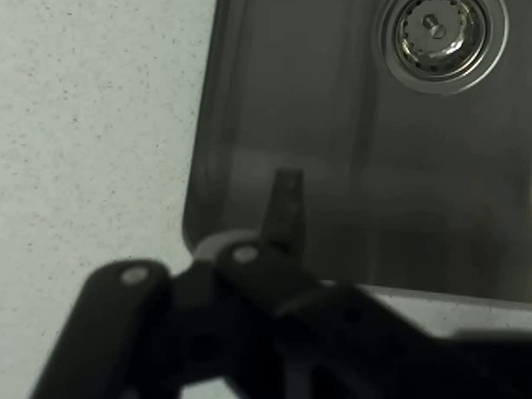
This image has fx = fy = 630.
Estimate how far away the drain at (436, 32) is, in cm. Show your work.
Actual size ≈ 11.4 cm
Opposite edges: (378, 32), (506, 32)
Apparent size = 506 - 378 = 128 px
Depth = focal length * actual size / apparent size = 630 * 11.4 / 128 = 56.1 cm
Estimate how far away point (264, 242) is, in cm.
12.0
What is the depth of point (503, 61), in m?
0.571
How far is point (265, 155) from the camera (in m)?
0.574
